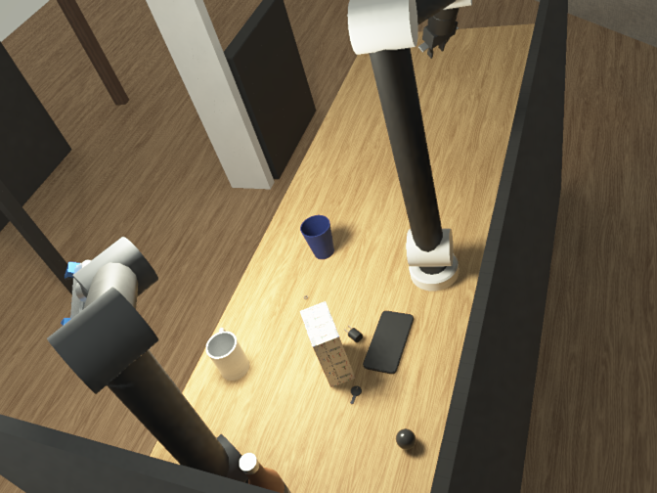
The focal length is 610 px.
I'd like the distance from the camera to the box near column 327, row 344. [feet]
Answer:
4.1
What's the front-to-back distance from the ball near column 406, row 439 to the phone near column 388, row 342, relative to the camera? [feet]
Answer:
0.6
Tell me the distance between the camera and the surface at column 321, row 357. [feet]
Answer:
4.2
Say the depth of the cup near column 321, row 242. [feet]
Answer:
5.2
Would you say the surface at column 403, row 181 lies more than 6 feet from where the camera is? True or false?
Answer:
false
